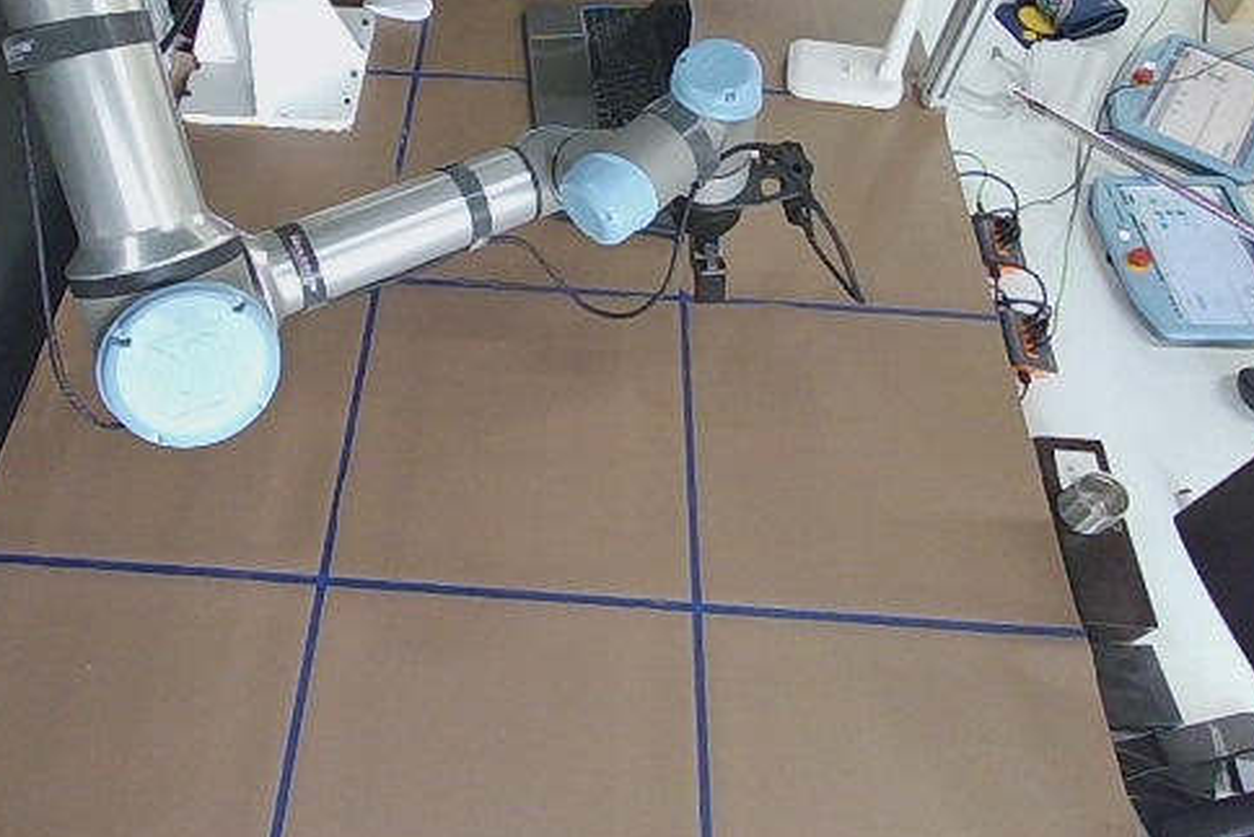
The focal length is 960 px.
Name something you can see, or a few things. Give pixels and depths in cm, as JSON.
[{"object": "thin metal rod", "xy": [1123, 149], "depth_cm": 150.8}, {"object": "white computer mouse", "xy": [405, 3], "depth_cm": 154.7}, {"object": "metal cup", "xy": [1097, 501], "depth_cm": 108.9}, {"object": "orange black connector strip", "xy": [1029, 332], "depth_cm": 128.3}, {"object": "white desk lamp", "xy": [822, 73], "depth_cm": 145.1}]
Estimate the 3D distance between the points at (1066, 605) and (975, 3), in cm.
77.8
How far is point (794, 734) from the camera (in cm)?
93.5
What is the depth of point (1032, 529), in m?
1.057
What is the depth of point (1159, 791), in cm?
98.9
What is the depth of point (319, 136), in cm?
140.1
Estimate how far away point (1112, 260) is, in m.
1.384
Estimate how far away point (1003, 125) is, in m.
1.567
